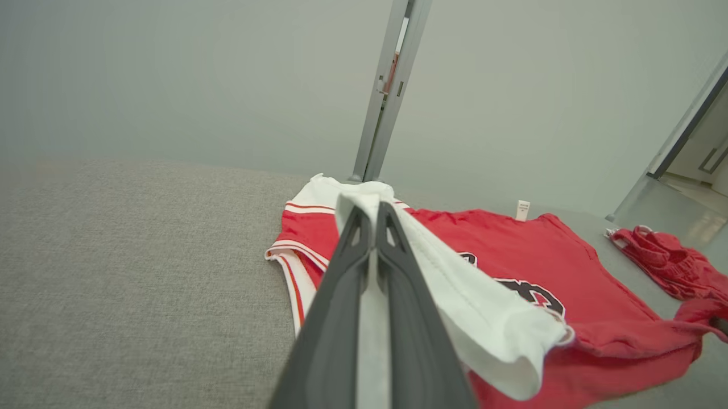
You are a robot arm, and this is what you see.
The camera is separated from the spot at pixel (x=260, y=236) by 271 mm.
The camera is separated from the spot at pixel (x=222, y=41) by 548 mm.
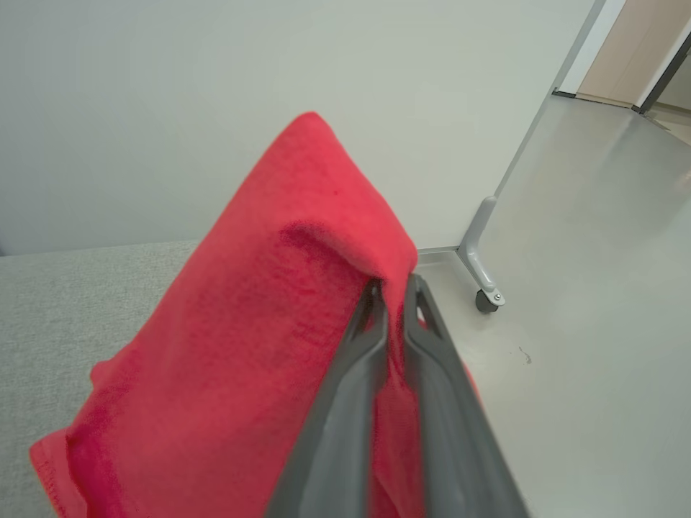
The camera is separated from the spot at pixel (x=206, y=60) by 489 mm.
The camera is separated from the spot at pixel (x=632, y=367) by 830 mm.
